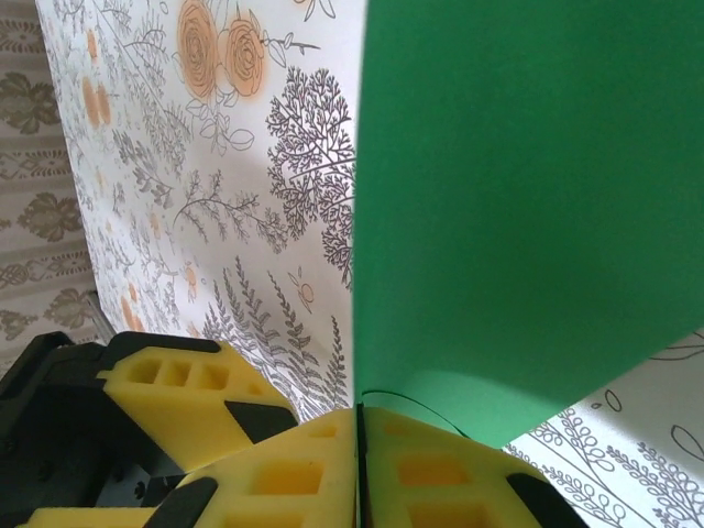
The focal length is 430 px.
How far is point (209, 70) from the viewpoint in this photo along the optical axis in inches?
7.09

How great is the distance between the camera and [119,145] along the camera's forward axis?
0.310 metres

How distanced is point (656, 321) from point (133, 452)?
0.173 metres

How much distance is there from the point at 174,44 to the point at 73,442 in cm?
17.4

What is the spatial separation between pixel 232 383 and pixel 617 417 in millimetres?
112

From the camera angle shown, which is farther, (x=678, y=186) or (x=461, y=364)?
(x=461, y=364)

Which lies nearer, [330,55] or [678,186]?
[678,186]

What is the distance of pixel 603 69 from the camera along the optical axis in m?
0.068

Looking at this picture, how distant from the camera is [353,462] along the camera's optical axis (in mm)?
67

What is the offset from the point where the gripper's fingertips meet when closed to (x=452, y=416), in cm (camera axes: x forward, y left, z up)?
(2.0, -2.5, -0.5)

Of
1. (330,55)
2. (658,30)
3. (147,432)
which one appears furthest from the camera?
(147,432)

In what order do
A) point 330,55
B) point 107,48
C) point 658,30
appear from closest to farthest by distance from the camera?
point 658,30 < point 330,55 < point 107,48

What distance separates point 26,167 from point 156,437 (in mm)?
535

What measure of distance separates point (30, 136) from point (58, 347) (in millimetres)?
491

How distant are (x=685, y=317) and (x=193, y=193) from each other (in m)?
0.214

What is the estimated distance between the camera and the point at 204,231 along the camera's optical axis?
0.747 feet

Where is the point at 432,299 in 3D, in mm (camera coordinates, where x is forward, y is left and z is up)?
(104, -19, -9)

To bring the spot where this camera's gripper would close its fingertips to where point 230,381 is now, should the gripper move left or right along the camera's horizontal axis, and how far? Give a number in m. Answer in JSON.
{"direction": "left", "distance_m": 0.044}

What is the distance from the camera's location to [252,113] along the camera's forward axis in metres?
0.163

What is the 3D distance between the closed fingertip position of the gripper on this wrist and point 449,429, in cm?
3.4

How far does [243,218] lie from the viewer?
189mm

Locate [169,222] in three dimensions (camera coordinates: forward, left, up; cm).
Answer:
(26.6, 11.5, 2.5)

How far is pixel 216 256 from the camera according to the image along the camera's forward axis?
22.3cm

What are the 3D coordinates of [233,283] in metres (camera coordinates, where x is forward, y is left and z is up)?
(0.215, 0.061, -0.010)

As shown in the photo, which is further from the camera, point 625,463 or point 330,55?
point 330,55

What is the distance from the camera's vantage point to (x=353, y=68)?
0.118 meters

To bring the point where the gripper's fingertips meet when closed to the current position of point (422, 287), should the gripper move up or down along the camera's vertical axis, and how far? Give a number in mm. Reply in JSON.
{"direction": "up", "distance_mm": 30}
